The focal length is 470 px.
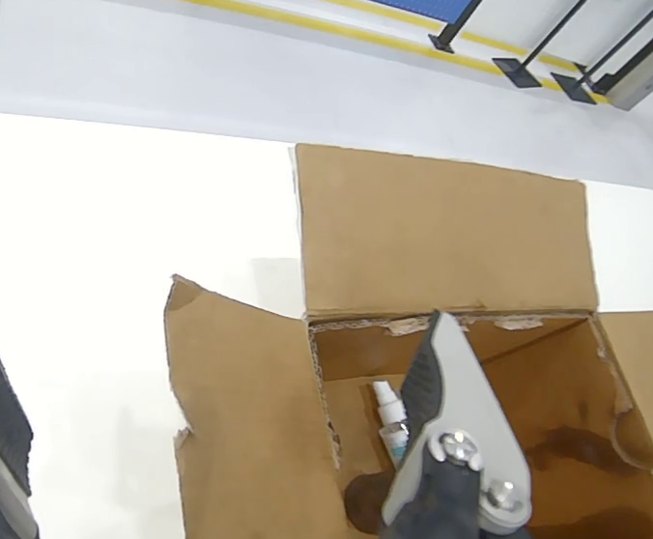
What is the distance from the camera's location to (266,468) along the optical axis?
0.704 ft

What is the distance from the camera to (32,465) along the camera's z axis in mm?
309

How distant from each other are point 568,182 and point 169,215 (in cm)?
38.5

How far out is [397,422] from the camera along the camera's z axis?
457mm

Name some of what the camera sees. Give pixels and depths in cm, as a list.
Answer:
- box [440, 230]: 37.6 cm

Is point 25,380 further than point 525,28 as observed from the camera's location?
No

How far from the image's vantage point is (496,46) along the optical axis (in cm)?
324.4

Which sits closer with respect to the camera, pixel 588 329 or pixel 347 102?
pixel 588 329

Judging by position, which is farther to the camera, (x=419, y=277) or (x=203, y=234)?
(x=203, y=234)

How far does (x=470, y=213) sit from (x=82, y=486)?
0.375 meters

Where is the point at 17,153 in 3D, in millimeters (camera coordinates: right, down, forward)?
(-315, -124, 427)

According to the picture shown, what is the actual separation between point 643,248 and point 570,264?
61.7 centimetres

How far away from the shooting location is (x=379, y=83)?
8.094ft

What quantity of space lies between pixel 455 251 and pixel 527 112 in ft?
10.027

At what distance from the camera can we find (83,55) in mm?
1620

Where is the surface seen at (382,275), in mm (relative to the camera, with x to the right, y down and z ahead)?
(38, 5, 342)

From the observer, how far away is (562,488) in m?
0.475

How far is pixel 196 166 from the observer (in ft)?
1.750
